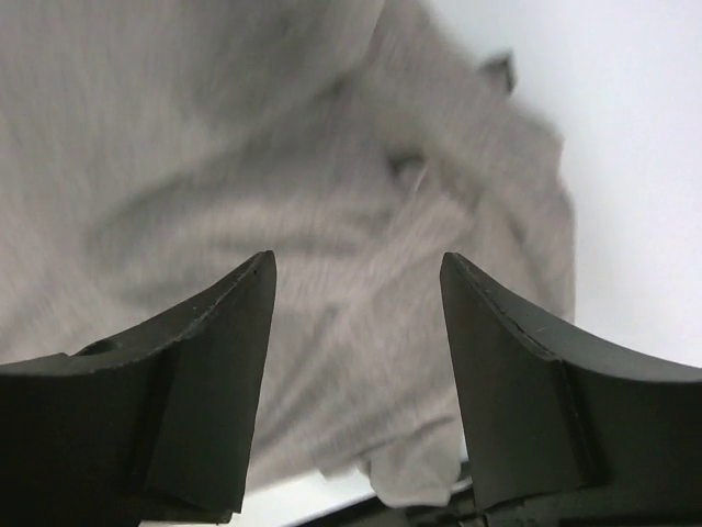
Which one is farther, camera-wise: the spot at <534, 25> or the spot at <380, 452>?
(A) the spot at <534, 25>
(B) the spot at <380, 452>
(B) the spot at <380, 452>
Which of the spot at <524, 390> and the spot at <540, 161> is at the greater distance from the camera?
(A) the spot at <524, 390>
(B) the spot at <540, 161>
(B) the spot at <540, 161>
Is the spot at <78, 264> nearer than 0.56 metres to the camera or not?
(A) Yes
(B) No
(A) Yes
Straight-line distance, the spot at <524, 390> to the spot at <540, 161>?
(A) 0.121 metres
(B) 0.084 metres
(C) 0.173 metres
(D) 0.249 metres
(C) 0.173 metres
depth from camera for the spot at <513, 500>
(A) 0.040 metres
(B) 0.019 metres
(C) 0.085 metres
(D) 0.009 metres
(C) 0.085 metres
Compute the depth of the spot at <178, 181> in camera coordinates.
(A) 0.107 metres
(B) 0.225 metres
(B) 0.225 metres
